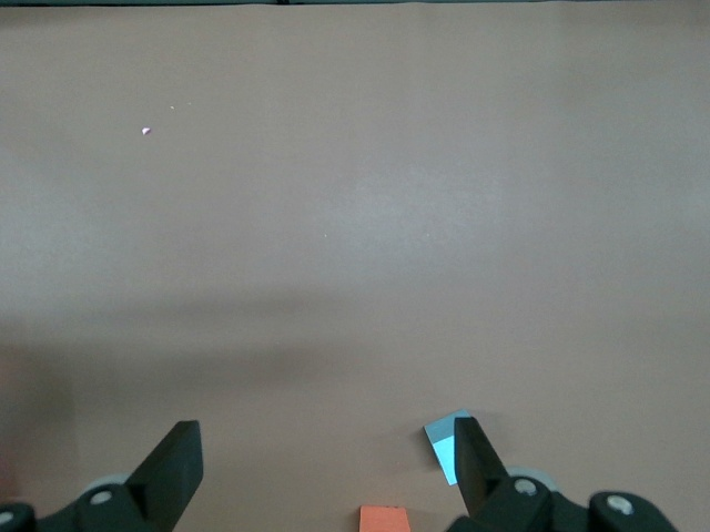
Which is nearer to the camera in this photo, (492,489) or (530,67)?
(492,489)

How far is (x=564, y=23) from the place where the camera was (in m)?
0.574

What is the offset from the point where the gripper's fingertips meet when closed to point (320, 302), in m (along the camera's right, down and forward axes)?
(-0.039, -0.014, 0.412)

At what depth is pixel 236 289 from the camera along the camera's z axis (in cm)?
57.1

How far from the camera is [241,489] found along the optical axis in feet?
1.911

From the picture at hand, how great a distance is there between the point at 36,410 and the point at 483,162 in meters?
0.684

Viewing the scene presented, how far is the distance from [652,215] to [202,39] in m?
0.654

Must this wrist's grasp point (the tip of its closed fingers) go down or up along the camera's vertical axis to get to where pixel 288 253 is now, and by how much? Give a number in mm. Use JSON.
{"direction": "up", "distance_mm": 79}

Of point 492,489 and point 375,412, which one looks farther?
point 375,412

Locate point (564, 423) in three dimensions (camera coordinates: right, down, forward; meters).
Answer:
(0.289, 0.219, 0.597)

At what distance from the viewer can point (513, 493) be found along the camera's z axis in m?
0.102

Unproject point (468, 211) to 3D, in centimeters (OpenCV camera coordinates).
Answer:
(15.0, -7.7, 57.9)

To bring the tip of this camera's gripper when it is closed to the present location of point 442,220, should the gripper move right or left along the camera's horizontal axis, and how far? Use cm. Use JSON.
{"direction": "right", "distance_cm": 12.4}

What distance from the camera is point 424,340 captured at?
0.584 metres

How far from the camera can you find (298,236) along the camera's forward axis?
1.875 ft

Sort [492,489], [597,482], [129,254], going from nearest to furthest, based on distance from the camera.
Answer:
1. [492,489]
2. [129,254]
3. [597,482]

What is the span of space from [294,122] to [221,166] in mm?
113

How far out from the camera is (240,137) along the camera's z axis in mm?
563

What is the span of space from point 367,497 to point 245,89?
57.6cm

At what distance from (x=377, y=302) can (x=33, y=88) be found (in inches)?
20.76

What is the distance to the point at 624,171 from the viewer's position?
1.920 feet

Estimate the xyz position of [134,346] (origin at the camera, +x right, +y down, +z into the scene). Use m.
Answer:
(-0.297, 0.105, 0.569)

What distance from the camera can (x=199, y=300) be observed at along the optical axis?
1.869ft

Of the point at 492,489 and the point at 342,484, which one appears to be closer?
the point at 492,489

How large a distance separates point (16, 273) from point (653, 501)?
0.932 m

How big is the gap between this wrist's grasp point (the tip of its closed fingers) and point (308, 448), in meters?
0.463

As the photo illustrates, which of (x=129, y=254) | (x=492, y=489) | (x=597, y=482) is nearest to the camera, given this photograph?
(x=492, y=489)
